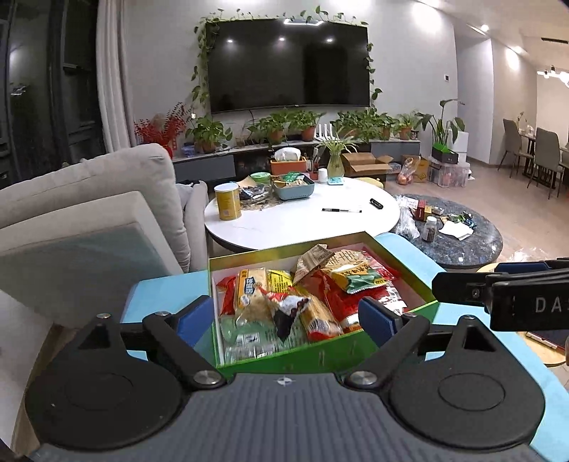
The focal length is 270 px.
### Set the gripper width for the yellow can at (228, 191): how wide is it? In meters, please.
0.078 m

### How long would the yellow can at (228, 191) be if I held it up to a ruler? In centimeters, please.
13.3 cm

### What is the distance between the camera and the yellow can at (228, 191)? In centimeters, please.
89.5 cm

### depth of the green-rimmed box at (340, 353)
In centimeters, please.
27.1 cm

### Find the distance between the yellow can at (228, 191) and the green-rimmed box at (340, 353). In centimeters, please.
73.4 cm

